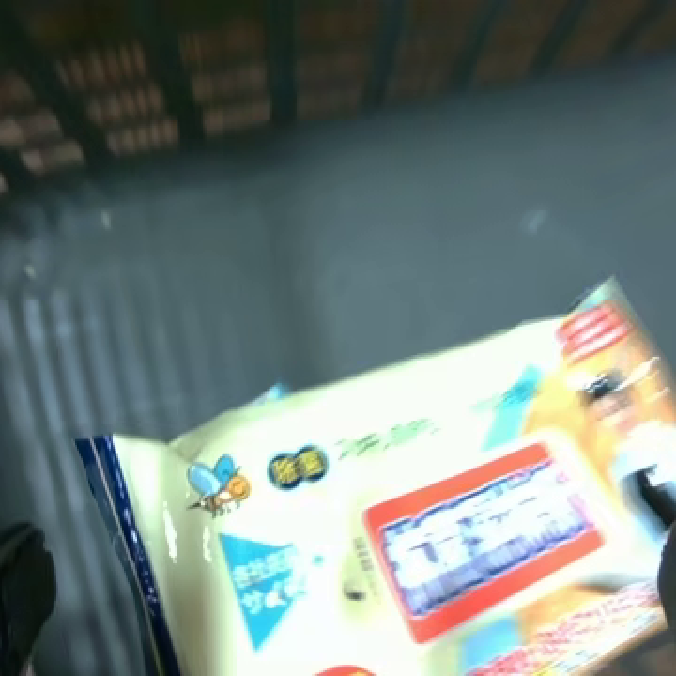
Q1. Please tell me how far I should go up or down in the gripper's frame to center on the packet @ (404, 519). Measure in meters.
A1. Move 0.074 meters down.

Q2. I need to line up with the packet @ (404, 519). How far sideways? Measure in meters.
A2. For the packet @ (404, 519): 0.016 meters right.

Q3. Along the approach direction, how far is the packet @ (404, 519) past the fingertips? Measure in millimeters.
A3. About 88 millimeters.

